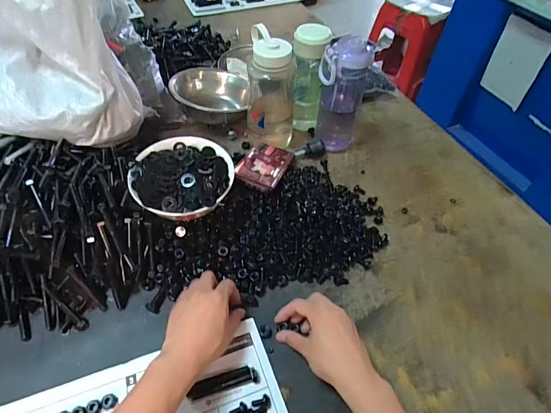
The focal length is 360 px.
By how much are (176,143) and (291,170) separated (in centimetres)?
21.6

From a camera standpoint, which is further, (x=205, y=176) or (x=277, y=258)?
(x=277, y=258)

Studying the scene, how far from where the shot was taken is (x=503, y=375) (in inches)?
18.27

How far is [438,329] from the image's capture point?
50.0 cm

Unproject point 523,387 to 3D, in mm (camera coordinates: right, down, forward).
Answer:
(310, 227, 456)

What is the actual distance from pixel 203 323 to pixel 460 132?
1.774m

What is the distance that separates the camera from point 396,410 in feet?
1.188

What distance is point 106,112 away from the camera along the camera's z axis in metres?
0.564

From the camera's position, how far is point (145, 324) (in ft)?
1.600

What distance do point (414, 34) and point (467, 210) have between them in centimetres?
150.9

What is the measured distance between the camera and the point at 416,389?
0.447 meters

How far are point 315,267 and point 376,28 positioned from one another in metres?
1.741

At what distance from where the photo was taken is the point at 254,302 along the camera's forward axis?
1.663ft

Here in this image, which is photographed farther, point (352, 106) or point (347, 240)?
point (352, 106)

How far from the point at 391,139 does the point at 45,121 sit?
643 mm

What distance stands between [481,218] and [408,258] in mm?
173

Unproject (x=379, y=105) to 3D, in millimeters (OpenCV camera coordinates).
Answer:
(244, -239, 847)

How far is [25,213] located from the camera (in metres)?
0.476

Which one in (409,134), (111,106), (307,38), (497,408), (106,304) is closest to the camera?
(497,408)

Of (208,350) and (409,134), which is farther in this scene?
(409,134)

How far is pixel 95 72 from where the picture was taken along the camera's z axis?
52.3 cm

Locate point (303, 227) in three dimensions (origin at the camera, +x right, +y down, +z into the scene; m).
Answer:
(0.042, 0.032, 0.538)

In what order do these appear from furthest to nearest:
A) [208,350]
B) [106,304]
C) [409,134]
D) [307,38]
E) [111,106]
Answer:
1. [409,134]
2. [307,38]
3. [111,106]
4. [106,304]
5. [208,350]
